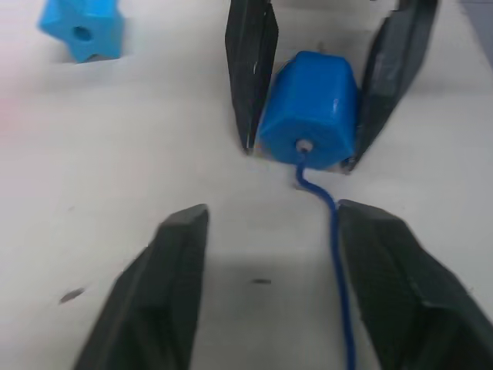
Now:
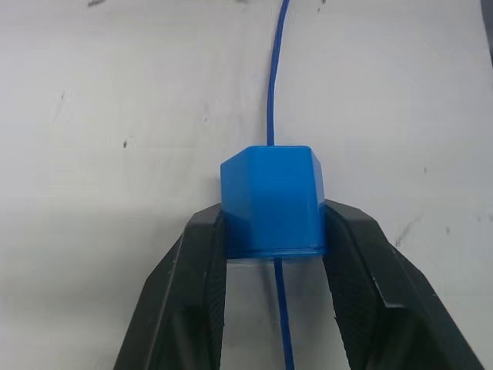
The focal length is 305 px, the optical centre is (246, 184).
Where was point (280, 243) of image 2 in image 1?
moved
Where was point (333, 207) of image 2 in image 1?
on the gripper
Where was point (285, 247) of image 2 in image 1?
moved
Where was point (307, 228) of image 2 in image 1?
moved
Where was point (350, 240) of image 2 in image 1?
on the gripper
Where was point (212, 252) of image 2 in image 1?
on the gripper
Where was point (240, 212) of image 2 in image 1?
moved
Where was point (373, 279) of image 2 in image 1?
on the gripper
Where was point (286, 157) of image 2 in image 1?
moved
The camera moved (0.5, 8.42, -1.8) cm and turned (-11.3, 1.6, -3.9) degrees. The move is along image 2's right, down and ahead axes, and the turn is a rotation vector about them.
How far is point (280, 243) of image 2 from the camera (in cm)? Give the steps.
In image 1: it moved, so can't triangulate
Depth: about 7.9 cm
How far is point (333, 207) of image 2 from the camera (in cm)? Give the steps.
In image 1: it moves with the camera, so can't triangulate
Depth: about 8.5 cm
